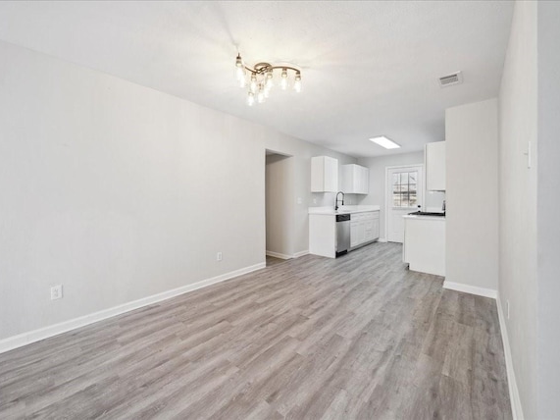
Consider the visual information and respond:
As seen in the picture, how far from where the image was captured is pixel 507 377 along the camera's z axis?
170 cm

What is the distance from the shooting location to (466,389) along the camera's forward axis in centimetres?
160

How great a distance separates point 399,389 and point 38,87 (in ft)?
11.9

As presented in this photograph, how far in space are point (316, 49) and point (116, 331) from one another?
3.10 m

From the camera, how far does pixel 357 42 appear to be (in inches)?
80.7

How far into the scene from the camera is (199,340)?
6.88 feet

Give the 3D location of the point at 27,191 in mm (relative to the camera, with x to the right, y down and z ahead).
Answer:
(-2151, -155, 2007)

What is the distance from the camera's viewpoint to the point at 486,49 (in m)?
2.19

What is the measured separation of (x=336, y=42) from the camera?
2.05 meters

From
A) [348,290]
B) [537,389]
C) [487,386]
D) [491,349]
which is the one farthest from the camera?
[348,290]

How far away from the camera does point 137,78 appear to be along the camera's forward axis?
258cm

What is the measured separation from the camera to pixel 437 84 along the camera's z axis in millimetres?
2818

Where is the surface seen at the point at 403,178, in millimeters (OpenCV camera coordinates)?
(3279, -851, 6758)

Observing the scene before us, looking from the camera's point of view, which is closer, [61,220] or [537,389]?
[537,389]

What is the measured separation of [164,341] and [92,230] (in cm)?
131

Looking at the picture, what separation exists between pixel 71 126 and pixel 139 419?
2455 millimetres

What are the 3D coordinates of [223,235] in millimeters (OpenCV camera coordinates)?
(-858, 374, 3663)

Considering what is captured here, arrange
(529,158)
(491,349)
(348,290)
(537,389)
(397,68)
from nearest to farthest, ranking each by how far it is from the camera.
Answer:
1. (537,389)
2. (529,158)
3. (491,349)
4. (397,68)
5. (348,290)

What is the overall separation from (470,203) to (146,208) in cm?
398

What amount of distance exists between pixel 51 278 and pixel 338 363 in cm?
255

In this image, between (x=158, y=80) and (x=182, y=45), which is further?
(x=158, y=80)

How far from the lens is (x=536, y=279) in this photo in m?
0.97

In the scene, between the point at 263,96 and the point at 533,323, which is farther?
the point at 263,96
